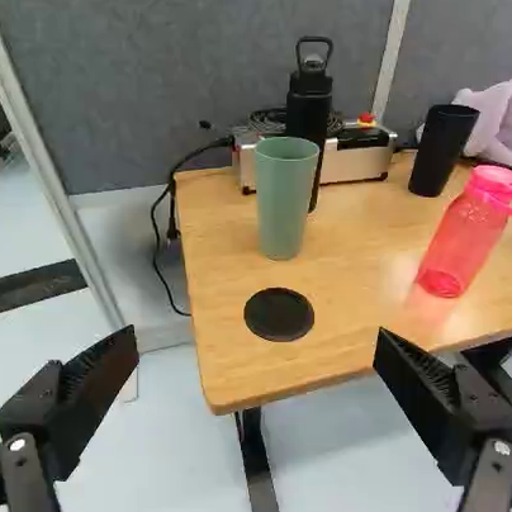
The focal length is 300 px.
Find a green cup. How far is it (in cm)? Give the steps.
Pixel: (280, 235)
Opposite edges: (268, 257), (289, 137)
Size in the image = sqrt((289 - 268)^2 + (257 - 137)^2) = 122 px
Real size: about 18.2 cm
Depth = focal length * real size / size in the image = 300 * 18.2 / 122 = 44.8 cm
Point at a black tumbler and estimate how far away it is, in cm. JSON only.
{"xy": [450, 123], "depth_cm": 55.3}
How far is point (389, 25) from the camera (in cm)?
70.9
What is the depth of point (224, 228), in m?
0.565
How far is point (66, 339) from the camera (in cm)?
116.1
